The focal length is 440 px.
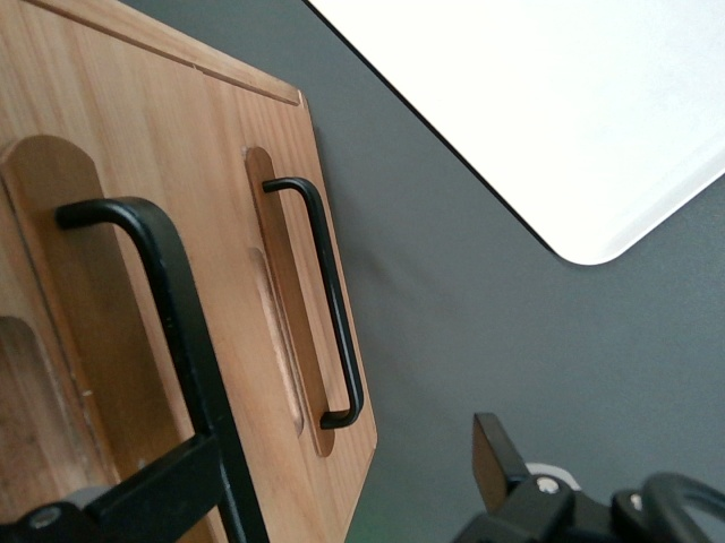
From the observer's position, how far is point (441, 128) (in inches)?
13.83

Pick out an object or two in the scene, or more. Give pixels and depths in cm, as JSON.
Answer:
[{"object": "light oak box cabinet", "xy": [170, 147], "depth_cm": 18.9}, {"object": "pale rectangular tray", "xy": [589, 102], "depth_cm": 32.5}]

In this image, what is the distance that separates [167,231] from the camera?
0.430ft

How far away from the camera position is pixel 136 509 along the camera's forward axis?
96mm

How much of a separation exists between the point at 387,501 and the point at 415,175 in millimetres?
335

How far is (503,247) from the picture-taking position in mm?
367

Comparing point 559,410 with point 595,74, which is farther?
point 559,410

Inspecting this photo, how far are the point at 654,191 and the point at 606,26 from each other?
0.413 ft

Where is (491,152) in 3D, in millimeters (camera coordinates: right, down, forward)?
(98, -96, 347)

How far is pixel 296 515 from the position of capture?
0.805 ft

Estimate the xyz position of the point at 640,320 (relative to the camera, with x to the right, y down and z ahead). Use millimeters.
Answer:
(224, 40, 355)

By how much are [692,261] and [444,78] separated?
241 mm

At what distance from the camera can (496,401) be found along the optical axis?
1.315 ft

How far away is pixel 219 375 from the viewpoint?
0.462 ft

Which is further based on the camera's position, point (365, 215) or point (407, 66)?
point (365, 215)

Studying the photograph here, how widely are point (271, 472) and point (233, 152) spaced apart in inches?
6.83

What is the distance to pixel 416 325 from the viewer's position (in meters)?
0.402

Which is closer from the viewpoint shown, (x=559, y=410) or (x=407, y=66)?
(x=407, y=66)
